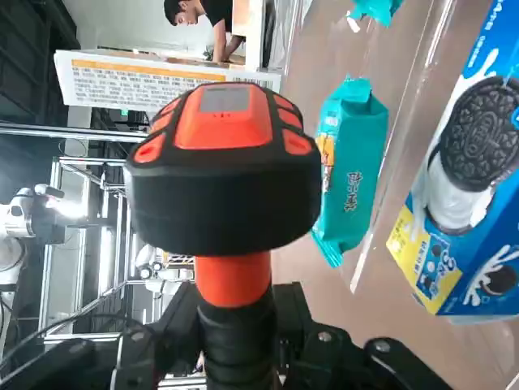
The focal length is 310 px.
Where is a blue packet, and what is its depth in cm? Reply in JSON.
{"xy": [350, 137], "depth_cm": 19.1}
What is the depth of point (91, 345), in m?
0.097
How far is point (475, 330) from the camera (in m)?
0.236
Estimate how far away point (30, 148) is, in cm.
399.8
